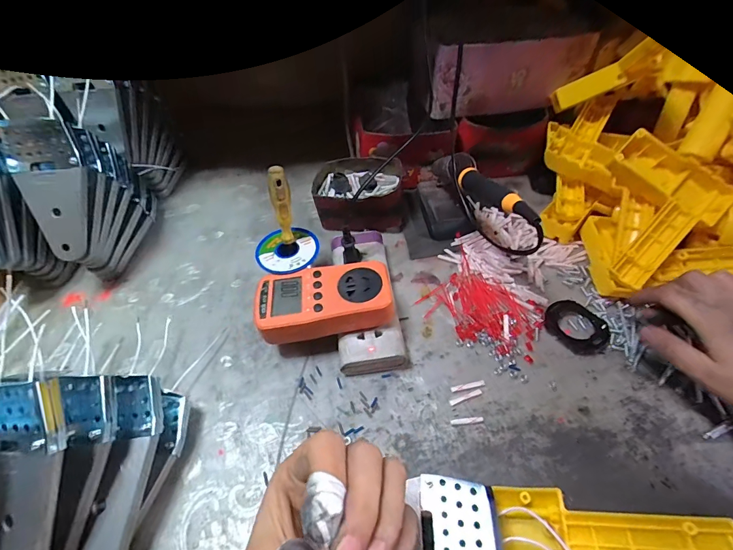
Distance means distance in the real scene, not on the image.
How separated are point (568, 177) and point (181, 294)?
19.47 inches

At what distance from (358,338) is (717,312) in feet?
0.922

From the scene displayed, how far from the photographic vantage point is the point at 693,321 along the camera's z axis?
0.286 metres

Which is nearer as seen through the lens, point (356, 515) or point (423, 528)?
point (356, 515)

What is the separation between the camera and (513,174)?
56.1 cm

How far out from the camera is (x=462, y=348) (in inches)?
14.66

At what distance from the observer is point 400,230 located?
1.605ft

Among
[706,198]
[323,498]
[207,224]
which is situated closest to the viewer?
[323,498]

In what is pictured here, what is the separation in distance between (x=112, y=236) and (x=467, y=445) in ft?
1.461

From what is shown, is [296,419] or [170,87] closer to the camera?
[296,419]

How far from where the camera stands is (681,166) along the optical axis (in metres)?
0.391

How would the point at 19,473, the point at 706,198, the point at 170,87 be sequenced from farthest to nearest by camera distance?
the point at 170,87 > the point at 706,198 > the point at 19,473

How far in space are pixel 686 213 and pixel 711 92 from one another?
0.481 feet

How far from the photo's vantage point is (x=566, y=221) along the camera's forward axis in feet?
1.540

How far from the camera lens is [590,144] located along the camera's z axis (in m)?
0.468

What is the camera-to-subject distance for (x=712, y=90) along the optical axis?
0.407 m

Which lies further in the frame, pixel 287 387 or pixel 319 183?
pixel 319 183

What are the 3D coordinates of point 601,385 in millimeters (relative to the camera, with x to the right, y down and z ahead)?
(217, 102, 340)

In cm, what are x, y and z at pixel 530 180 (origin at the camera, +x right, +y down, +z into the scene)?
(24.2, -14.0, 54.6)

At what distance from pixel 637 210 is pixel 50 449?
572 millimetres

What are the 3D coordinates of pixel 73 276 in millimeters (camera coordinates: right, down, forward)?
(-363, 2, 457)

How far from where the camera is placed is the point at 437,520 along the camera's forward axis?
255 millimetres

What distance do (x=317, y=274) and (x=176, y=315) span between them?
0.584 feet
